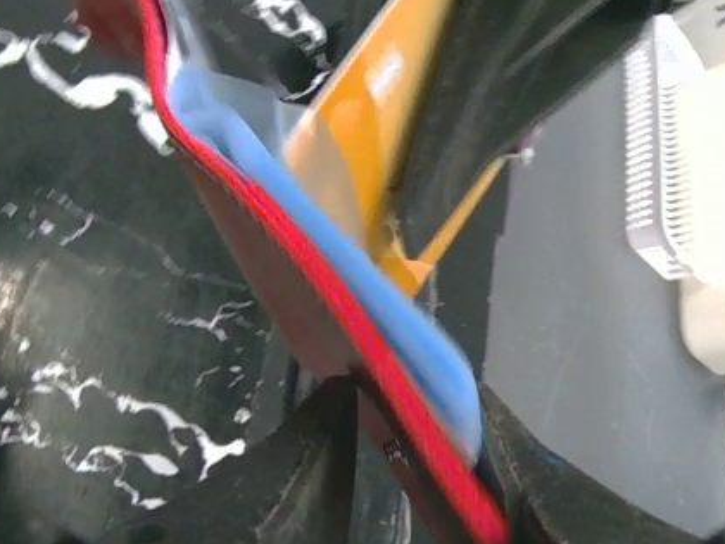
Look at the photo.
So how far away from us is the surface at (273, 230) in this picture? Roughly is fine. 10 cm
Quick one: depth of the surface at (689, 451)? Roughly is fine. 62 cm
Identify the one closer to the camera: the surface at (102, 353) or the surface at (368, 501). the surface at (102, 353)
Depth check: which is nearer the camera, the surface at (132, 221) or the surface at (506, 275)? the surface at (132, 221)
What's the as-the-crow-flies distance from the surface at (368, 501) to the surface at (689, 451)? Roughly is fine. 39 cm
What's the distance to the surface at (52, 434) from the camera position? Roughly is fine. 26 cm
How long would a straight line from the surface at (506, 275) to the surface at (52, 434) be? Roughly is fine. 31 cm
